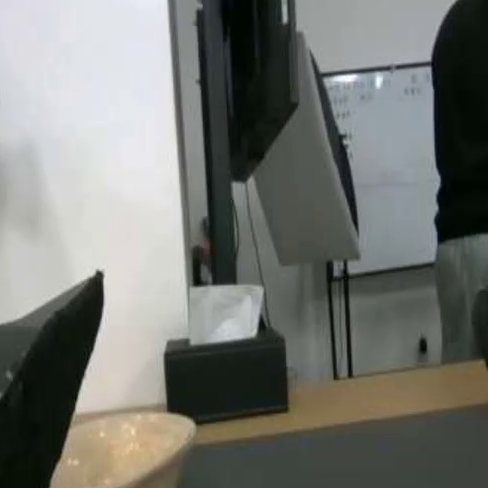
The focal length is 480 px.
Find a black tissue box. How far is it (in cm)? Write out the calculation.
Pixel: (229, 380)
Edge pixels: (166, 384), (286, 372)
Size in pixels = sqrt((286 - 166)^2 + (384 - 372)^2) = 121 px
True size: about 19.5 cm
Distance = focal length * true size / size in pixels = 480 * 19.5 / 121 = 77.4 cm
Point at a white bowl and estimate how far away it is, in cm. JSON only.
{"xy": [113, 487], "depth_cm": 40.0}
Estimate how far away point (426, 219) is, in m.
3.043
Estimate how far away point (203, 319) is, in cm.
82.4
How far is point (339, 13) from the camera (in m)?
3.131
